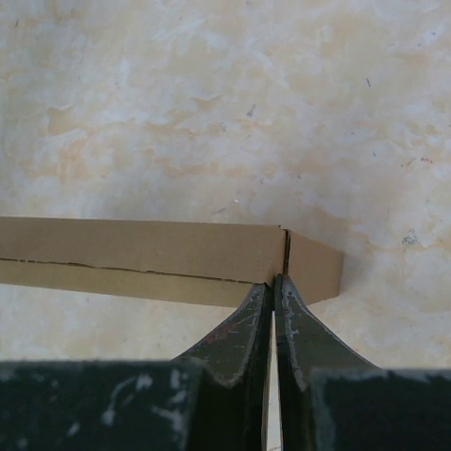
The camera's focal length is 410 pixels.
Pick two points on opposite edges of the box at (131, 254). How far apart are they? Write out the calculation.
True size ≈ 3.1 cm
Edge pixels: (130, 296), (133, 221)
Size in the image = sqrt((133 - 130)^2 + (296 - 221)^2) = 75 px
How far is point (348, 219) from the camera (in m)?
0.280
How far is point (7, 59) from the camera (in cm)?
40.5
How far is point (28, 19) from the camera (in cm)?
40.6
